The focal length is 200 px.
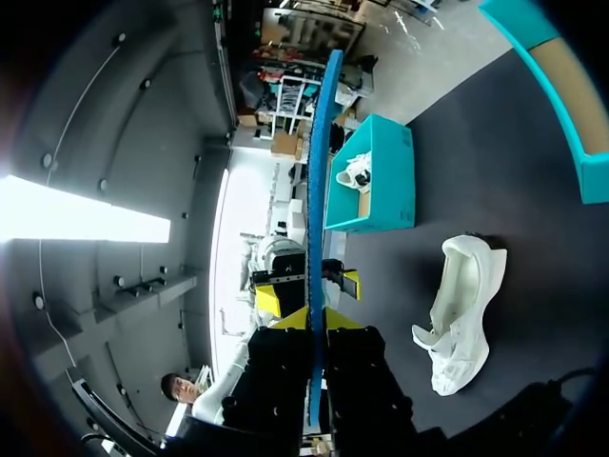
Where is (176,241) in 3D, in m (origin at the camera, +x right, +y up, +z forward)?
(-3.226, -0.156, 3.757)

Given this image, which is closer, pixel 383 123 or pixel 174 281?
pixel 383 123

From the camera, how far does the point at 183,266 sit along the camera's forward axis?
4.145 metres

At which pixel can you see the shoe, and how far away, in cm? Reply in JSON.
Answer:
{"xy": [461, 323], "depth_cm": 19.6}

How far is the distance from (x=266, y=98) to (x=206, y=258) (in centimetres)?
381.5

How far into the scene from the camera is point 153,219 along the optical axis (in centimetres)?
163.7

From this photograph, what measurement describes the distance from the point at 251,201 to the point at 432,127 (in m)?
4.659

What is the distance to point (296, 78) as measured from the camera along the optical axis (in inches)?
94.60

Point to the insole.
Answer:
(320,190)

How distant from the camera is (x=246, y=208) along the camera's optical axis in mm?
4606

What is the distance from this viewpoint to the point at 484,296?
202 millimetres

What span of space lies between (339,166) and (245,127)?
4927mm

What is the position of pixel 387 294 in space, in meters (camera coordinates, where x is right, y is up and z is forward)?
(0.208, -0.178, 0.550)

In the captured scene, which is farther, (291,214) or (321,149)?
(291,214)

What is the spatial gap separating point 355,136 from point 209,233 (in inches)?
185.07

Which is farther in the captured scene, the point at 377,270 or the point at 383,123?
the point at 377,270

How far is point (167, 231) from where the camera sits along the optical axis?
2.016 metres

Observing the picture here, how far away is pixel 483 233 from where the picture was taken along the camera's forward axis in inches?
10.49

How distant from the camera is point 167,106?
216.7 centimetres
